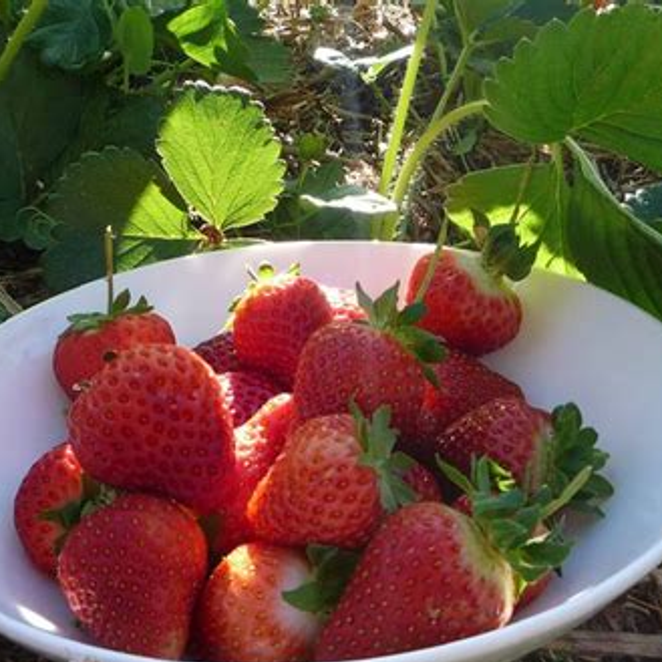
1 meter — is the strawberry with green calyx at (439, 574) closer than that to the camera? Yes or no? Yes
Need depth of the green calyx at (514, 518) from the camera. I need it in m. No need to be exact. The green calyx at (514, 518) sits about 0.50 meters away.
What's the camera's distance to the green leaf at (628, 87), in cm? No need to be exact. Its depth is about 62 centimeters.
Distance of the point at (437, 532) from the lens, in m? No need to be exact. 0.50 meters, roughly.
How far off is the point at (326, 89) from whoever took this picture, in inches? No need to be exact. The camera is 35 inches from the point at (326, 89).
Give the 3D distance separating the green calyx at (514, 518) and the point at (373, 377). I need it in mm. Roughly 64 millimeters in a straight line.
